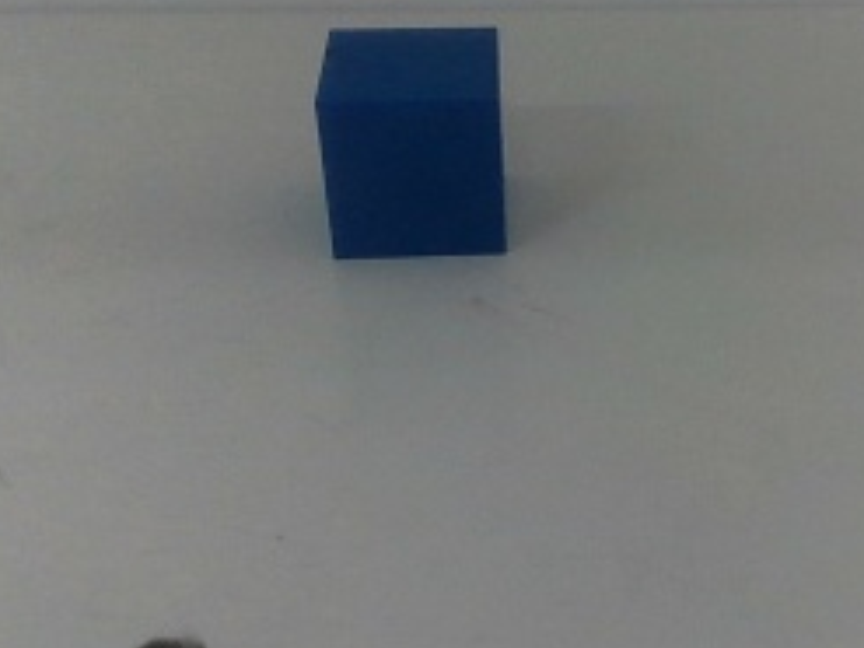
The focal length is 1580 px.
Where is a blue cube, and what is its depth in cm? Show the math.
Position in the image: (411, 78)
Edges: (406, 30), (414, 254)
Size in the image = sqrt((414 - 406)^2 + (254 - 30)^2) = 224 px
Physical size: about 6.7 cm
Depth = focal length * physical size / size in the image = 1580 * 6.7 / 224 = 47.3 cm
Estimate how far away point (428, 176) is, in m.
0.456
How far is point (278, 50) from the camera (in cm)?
60.7
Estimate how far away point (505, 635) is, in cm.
33.7
